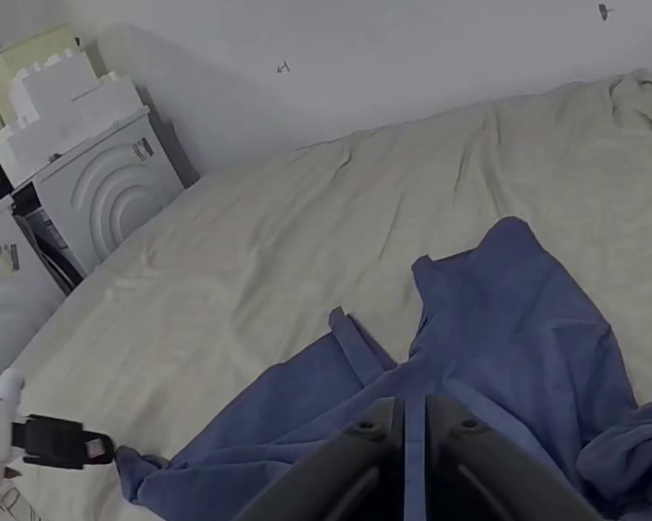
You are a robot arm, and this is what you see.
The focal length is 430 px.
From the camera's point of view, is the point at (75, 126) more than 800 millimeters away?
yes
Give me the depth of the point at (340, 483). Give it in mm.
75 millimeters
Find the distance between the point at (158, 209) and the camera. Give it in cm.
155.0 centimeters
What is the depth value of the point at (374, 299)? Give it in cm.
52.9 centimeters
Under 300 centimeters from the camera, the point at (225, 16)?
yes
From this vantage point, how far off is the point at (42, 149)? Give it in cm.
120.0 centimeters
